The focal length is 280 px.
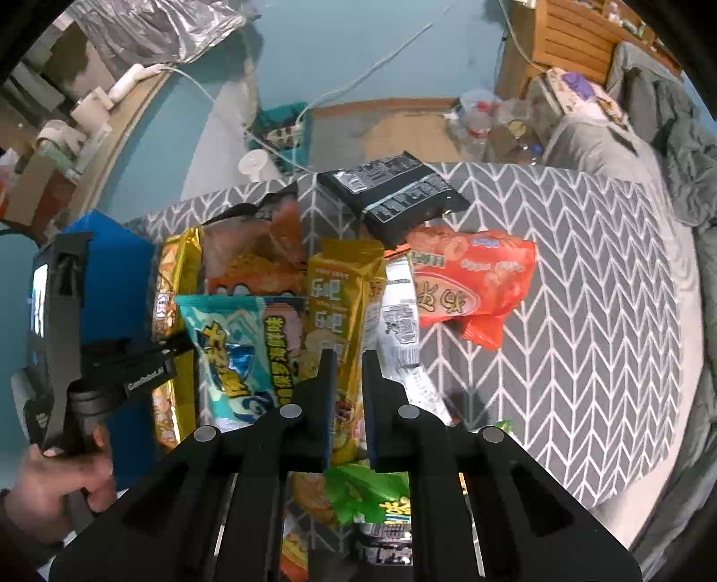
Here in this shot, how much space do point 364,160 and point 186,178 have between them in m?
0.725

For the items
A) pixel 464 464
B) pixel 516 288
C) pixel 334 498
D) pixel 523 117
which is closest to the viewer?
pixel 464 464

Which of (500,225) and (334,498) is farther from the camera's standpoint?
(500,225)

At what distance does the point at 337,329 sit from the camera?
0.495 ft

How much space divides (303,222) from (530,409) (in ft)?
0.890

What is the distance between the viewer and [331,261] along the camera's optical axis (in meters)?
0.156

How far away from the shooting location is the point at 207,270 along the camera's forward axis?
0.184 metres

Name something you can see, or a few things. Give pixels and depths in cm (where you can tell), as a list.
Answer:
- orange bag (255, 264): 18.1 cm
- white wrapper (400, 322): 17.4 cm
- cloth (596, 314)
- red bag (470, 278): 19.0 cm
- teal seaweed chip bag (242, 349): 15.8 cm
- black pack (395, 197): 20.4 cm

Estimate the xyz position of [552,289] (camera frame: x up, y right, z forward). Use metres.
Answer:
(0.000, 0.189, 0.203)

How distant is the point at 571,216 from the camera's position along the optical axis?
214 mm

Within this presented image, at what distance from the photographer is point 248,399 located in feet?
0.537

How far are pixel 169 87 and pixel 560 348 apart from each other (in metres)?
1.012

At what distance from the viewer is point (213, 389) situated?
0.166 meters

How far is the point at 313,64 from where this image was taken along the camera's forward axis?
886 millimetres

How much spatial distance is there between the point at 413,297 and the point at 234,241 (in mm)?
131

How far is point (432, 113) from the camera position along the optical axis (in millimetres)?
1110

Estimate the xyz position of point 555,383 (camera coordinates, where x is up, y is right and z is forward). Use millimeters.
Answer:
(-82, 183, 182)

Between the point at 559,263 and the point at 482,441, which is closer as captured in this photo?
the point at 482,441
